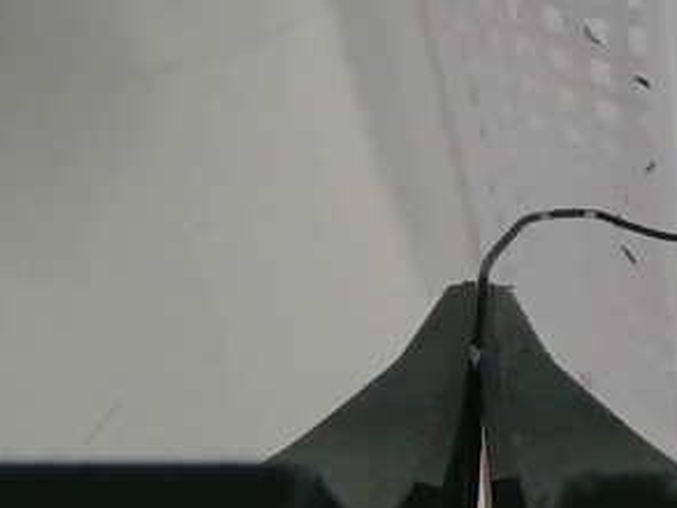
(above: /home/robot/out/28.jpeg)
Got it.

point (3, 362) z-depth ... 21 cm
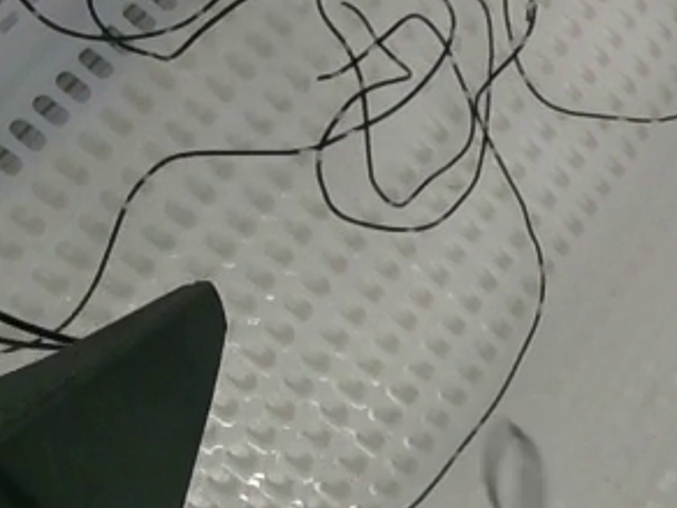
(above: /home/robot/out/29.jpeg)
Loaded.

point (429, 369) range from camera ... 32 cm
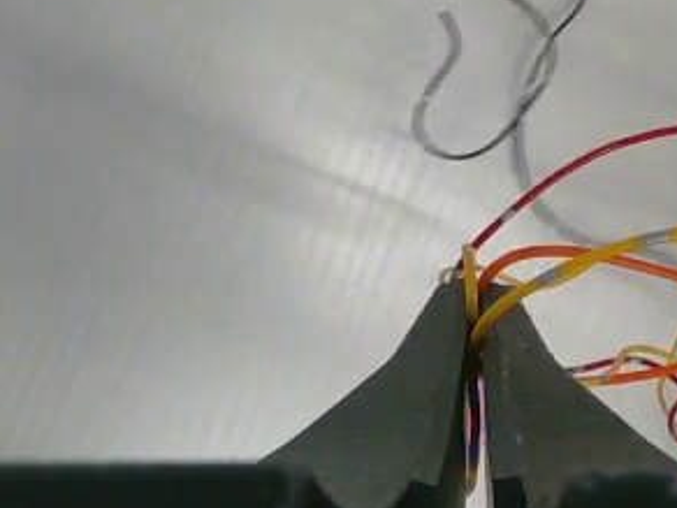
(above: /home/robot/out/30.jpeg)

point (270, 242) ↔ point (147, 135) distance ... 5 cm
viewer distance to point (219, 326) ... 28 cm
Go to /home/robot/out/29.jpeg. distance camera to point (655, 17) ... 34 cm
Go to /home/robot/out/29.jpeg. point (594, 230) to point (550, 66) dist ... 6 cm
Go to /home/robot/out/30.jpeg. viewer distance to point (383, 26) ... 27 cm
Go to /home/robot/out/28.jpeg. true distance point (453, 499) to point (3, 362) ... 16 cm
